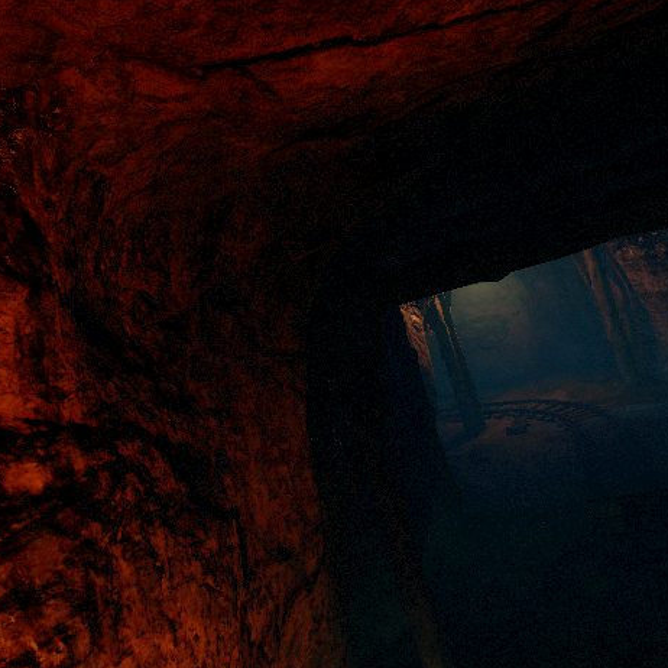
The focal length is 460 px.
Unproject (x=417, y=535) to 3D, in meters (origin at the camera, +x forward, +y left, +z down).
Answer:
(5.55, -0.97, 2.34)

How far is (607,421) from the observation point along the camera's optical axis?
9.71 metres

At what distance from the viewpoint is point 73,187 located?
1.62 metres

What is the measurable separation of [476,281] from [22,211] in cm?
326

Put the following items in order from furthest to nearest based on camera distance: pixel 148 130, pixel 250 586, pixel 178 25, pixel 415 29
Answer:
pixel 250 586 > pixel 148 130 > pixel 415 29 > pixel 178 25

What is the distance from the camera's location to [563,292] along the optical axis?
1558cm

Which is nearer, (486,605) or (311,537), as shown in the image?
(311,537)

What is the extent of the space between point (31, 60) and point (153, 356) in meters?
1.64

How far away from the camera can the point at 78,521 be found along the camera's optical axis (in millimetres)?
1799

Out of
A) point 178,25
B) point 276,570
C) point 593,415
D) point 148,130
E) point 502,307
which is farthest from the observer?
point 502,307

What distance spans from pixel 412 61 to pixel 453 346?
1080cm

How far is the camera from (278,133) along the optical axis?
77.4 inches

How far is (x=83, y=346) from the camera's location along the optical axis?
1.94 meters

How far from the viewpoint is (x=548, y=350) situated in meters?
15.9

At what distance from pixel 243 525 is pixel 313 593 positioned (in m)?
1.15

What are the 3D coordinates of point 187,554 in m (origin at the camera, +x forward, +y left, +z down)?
(2.47, 0.77, 1.14)

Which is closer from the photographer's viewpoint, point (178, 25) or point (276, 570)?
point (178, 25)

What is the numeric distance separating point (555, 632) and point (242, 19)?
5.77m

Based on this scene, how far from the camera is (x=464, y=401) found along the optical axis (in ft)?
38.9

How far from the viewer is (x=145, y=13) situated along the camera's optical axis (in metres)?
1.11

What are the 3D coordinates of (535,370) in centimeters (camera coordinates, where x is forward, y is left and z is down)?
(1558, -672, 119)

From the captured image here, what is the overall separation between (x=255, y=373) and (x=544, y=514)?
614 cm

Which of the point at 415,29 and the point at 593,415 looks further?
the point at 593,415
